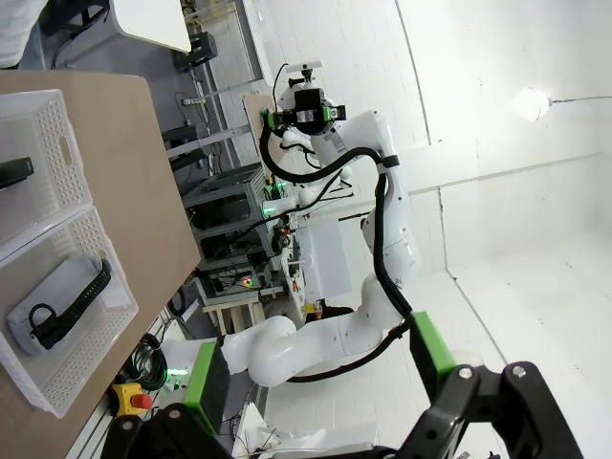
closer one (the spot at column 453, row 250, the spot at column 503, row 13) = the spot at column 503, row 13
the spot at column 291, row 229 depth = 2.81 meters
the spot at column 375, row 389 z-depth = 2.87 meters
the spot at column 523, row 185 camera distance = 3.54 meters
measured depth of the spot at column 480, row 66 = 3.10 meters
